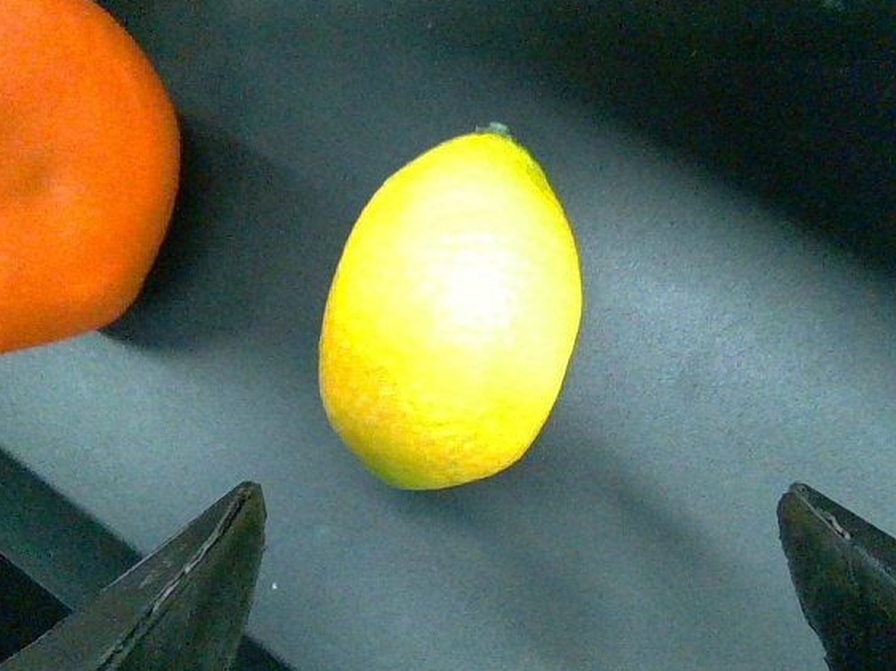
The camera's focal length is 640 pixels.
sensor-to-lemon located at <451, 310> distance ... 12.4 centimetres
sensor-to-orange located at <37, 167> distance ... 12.6 centimetres
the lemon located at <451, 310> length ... 8.2 centimetres
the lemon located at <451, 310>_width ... 5.4 centimetres
